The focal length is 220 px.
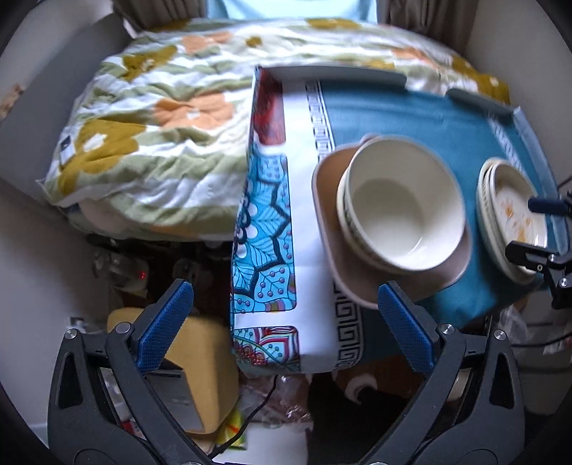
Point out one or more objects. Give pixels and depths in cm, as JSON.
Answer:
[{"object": "yellow box", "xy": [203, 343], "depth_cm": 48.5}, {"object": "brown square plate", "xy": [325, 200], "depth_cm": 18.0}, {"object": "teal cloth", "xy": [410, 114], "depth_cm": 29.1}, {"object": "flowered quilt", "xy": [161, 125], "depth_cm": 54.6}]

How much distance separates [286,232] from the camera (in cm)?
23.1

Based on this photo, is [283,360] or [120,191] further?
[120,191]

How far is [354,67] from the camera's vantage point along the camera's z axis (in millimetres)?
289

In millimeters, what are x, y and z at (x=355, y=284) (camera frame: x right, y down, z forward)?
(52, 49, 155)

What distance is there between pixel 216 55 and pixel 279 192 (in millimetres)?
791

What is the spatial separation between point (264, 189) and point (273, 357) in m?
0.18

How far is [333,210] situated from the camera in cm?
18.0

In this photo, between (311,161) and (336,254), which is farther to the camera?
(311,161)

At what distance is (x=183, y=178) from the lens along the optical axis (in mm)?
454

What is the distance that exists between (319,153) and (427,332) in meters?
0.24

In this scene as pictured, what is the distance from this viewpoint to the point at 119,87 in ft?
1.74

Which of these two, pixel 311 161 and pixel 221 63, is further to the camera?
pixel 221 63

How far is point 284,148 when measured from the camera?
0.27m

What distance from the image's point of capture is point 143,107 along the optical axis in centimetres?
51.0

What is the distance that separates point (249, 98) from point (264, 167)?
1.455ft

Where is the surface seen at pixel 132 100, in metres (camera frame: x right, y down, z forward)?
(-0.510, -0.392, 0.516)

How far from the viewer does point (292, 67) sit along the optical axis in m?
0.30
